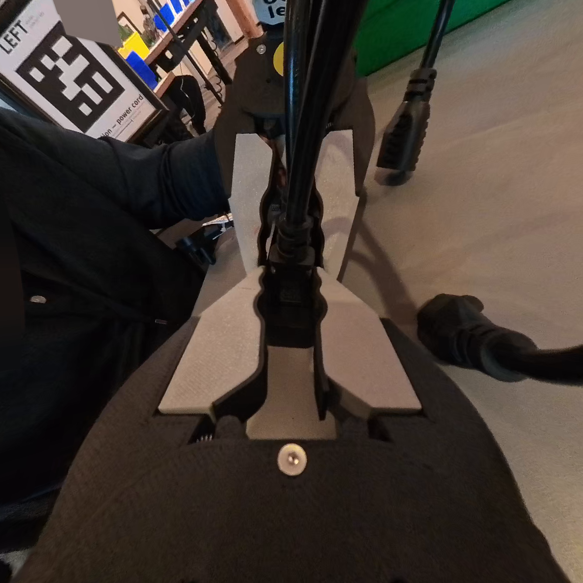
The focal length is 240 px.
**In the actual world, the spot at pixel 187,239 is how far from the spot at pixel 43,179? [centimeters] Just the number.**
17.7

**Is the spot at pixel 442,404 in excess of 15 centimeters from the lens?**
no

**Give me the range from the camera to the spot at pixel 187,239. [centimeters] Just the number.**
29.8

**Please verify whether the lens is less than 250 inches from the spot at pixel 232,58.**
yes

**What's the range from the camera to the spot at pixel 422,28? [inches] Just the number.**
10.4

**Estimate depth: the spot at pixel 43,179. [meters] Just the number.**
0.285

